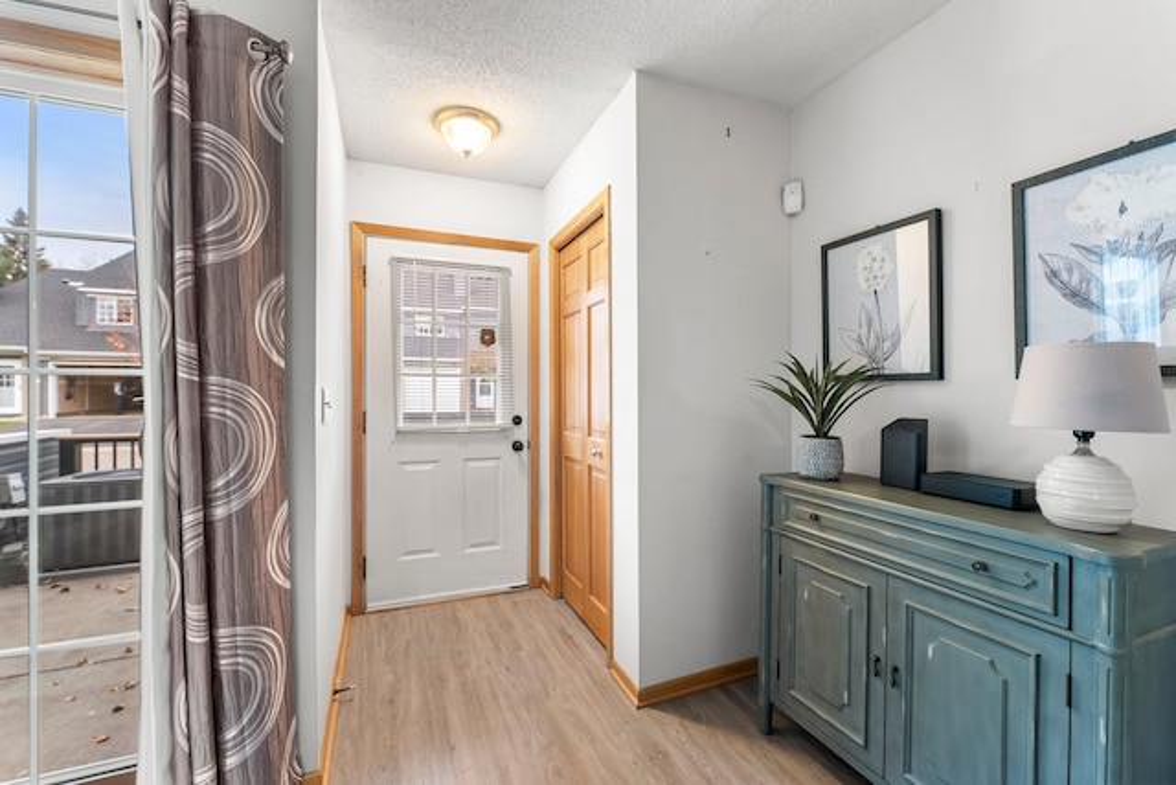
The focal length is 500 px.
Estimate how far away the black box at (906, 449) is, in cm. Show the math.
Endpoints: (904, 417), (902, 488)
True size ≈ 23.1 cm
Apparent size = √((904 − 902)² + (488 − 417)²) = 71 px
Depth = focal length × true size ÷ apparent size = 500 × 23.1 ÷ 71 = 162.7 cm
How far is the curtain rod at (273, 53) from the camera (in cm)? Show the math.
Endpoints: (247, 46), (293, 54)
True size ≈ 12.4 cm
Apparent size = √((293 − 247)² + (54 − 46)²) = 47 px
Depth = focal length × true size ÷ apparent size = 500 × 12.4 ÷ 47 = 131.9 cm
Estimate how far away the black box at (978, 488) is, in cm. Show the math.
Endpoints: (920, 480), (1036, 498)
True size ≈ 31.8 cm
Apparent size = √((1036 − 920)² + (498 − 480)²) = 117 px
Depth = focal length × true size ÷ apparent size = 500 × 31.8 ÷ 117 = 135.9 cm
